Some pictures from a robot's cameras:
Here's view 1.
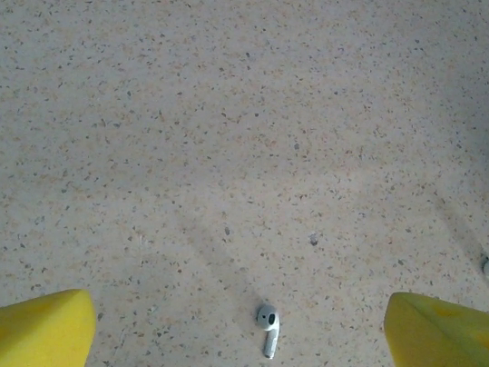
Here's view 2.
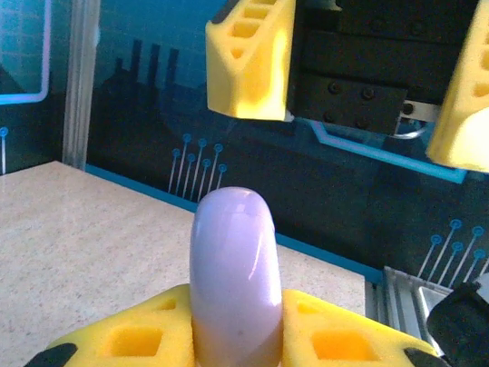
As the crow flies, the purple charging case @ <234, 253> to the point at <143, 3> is 76 centimeters.
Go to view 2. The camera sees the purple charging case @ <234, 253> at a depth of 7 centimeters.
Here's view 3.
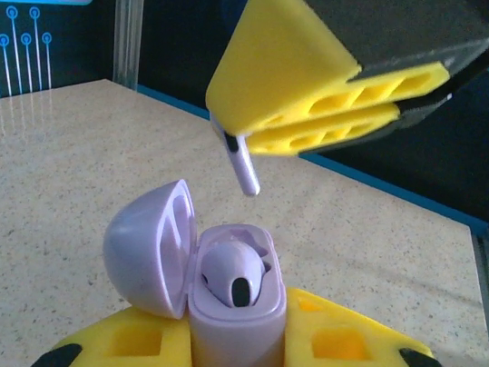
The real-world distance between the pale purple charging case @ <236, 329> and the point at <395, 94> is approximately 8 centimeters.
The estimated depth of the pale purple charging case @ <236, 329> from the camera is 6 centimeters.
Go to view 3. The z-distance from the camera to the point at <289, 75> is 9 centimeters.
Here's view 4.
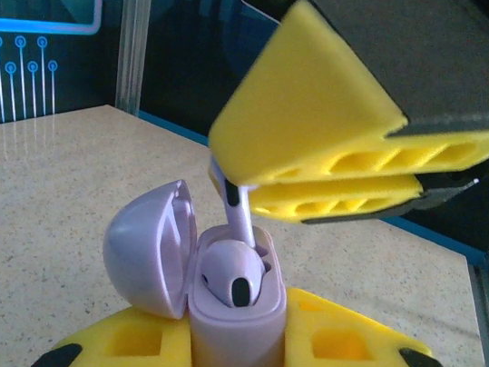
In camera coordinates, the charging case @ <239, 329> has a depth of 6 centimeters.
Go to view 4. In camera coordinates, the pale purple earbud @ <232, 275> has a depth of 7 centimeters.
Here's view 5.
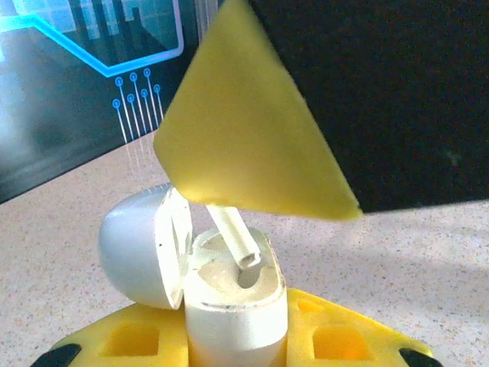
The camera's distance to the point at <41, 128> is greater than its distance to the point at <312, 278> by 20 centimeters.
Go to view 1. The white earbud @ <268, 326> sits 22 centimeters from the camera.
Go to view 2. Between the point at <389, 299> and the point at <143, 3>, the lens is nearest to the point at <389, 299>.
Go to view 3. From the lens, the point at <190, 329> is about 7 centimeters away.
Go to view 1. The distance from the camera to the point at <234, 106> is 27 centimeters.
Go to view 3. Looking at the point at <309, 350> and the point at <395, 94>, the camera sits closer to the point at <309, 350>.
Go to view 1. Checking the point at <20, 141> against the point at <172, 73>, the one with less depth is the point at <20, 141>.
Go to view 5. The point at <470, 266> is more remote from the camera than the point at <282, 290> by 32 centimeters.
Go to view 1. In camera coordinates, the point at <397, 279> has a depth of 27 centimeters.
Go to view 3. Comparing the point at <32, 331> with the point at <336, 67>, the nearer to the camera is the point at <336, 67>.
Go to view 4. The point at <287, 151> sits 7 centimeters from the camera.
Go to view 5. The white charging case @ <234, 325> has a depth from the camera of 6 centimeters.
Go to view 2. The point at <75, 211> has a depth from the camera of 62 centimeters.
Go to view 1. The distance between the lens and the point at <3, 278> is 20 centimeters.
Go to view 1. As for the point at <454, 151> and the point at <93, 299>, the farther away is the point at <454, 151>.
